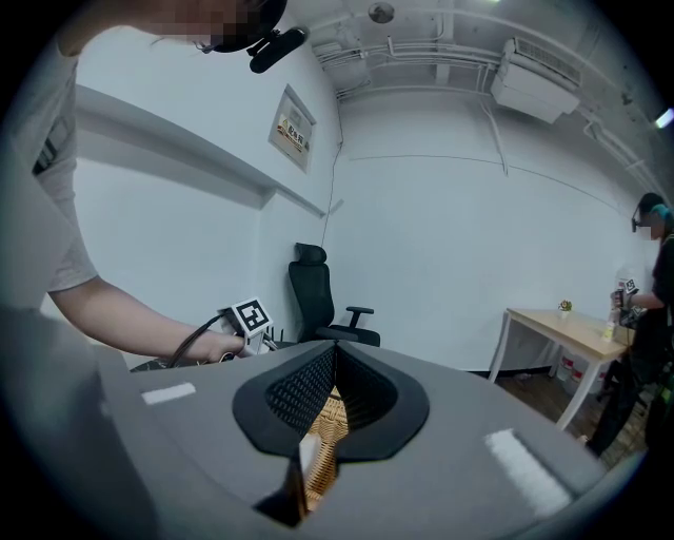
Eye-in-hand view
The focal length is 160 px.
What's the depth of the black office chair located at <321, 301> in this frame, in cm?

122.8

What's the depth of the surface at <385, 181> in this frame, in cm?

136.6

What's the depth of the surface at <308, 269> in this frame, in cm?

118.2

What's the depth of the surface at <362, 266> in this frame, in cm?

143.5

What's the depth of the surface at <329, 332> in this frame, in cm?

83.3

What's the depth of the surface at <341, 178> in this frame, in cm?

151.4

